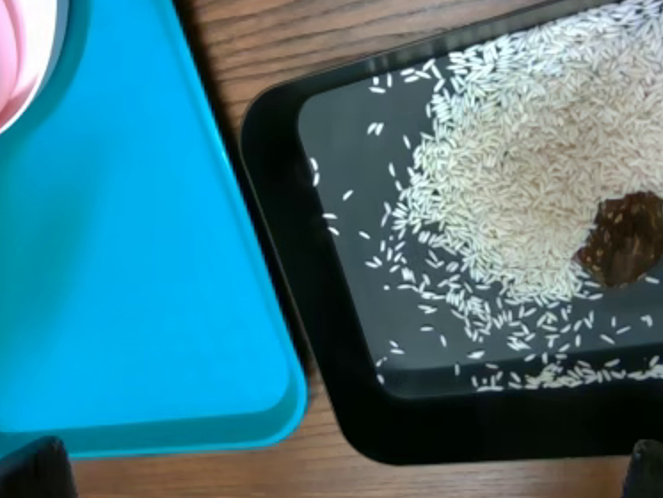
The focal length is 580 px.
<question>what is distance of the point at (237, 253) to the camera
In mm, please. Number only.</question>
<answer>305</answer>
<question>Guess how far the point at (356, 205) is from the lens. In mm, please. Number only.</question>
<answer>274</answer>
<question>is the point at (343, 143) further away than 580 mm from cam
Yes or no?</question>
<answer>no</answer>
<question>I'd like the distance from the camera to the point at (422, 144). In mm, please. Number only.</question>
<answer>253</answer>
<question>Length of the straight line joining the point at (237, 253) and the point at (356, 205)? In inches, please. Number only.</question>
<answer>2.8</answer>
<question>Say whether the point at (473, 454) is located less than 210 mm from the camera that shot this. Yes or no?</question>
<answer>no</answer>
